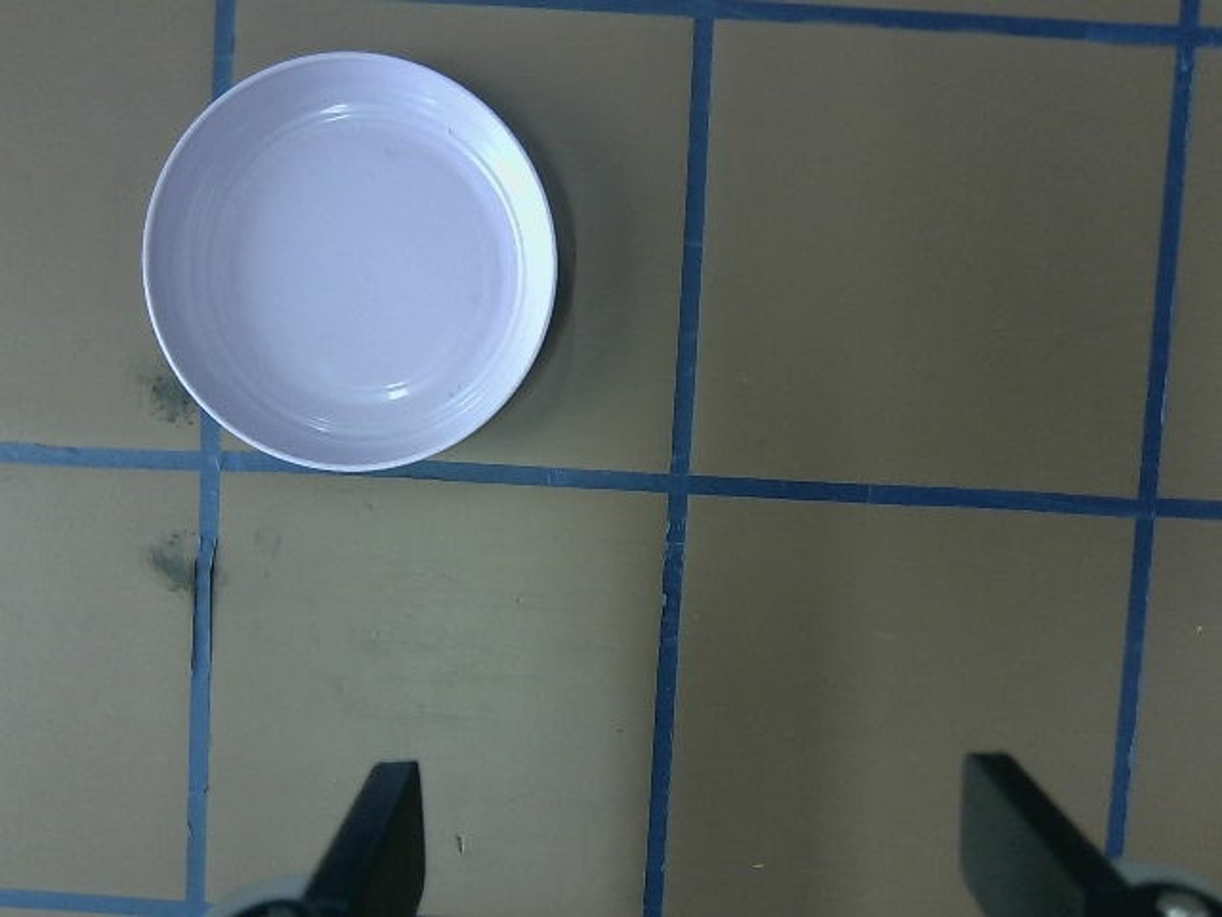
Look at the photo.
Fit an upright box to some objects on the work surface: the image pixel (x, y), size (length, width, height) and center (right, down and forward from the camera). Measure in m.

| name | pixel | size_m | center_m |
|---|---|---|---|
| white plate | [350, 258] | [0.194, 0.192, 0.022] | [-0.126, -0.095, 0.437] |

